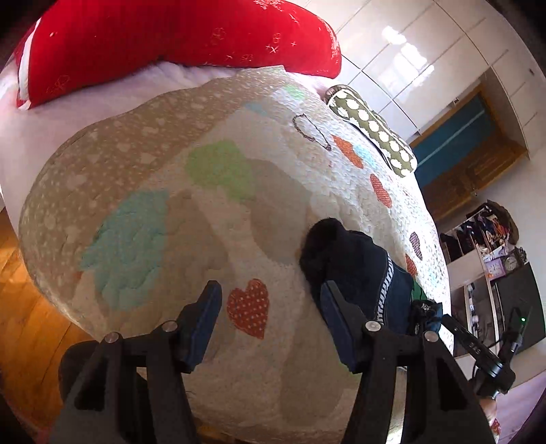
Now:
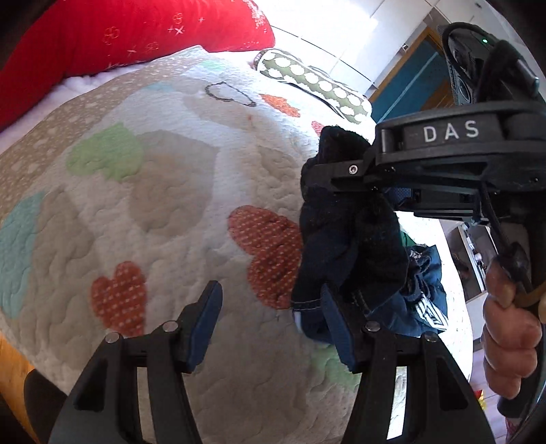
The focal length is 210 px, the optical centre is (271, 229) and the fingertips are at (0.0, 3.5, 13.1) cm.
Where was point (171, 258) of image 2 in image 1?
[285, 281]
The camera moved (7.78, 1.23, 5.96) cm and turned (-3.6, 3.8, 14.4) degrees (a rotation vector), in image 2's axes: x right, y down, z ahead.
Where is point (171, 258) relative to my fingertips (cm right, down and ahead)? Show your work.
In image 1: (285, 281)
Lens distortion: too large to triangulate
Depth by eye ≈ 13.0 cm
Right of the camera ≈ -6.8 cm
Down from the camera ≈ 2.0 cm
From the fingertips = (right, down, depth) - fingertips = (-6.8, 2.0, 13.0) - (0.0, 3.5, 13.1) = (-6.8, -1.5, -0.1) cm
Between the fingers? no
